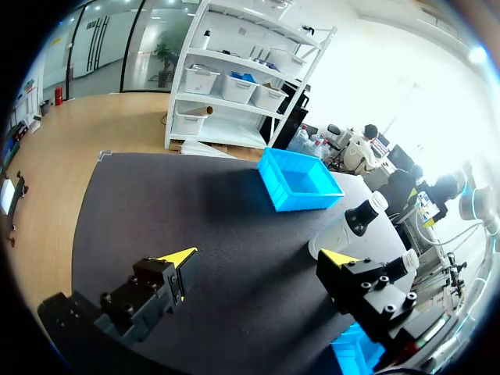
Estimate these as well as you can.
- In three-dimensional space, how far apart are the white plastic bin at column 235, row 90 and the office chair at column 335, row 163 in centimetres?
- 172.5 cm
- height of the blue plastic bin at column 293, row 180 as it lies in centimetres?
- 7.4 cm
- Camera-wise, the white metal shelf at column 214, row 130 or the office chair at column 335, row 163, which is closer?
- the white metal shelf
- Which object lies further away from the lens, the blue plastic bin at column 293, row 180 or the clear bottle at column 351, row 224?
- the blue plastic bin
